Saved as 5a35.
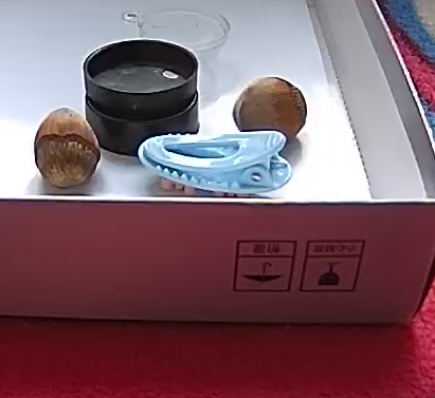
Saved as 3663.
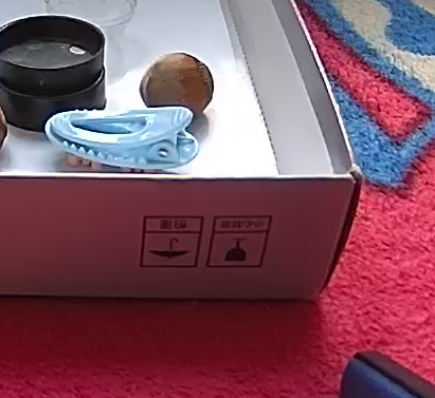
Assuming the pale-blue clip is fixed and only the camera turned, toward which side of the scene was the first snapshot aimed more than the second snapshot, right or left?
left
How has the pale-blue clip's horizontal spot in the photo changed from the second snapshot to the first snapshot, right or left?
right
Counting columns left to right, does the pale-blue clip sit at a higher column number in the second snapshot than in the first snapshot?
no
